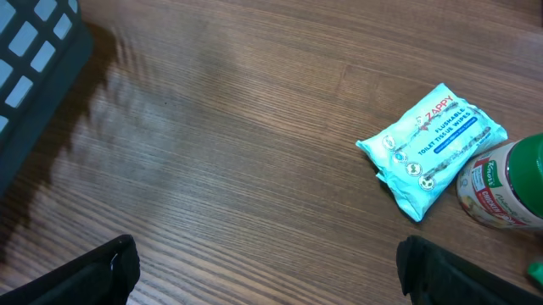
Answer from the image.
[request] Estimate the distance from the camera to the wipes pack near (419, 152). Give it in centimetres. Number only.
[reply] 24.0
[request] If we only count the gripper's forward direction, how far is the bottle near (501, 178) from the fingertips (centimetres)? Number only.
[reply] 10.5
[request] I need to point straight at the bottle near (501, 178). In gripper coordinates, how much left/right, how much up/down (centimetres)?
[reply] right 17.3, down 3.5
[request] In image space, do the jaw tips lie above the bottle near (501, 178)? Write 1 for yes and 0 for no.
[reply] 0
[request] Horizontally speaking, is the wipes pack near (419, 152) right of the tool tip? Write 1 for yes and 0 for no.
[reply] 1
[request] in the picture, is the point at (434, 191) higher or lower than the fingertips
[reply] higher
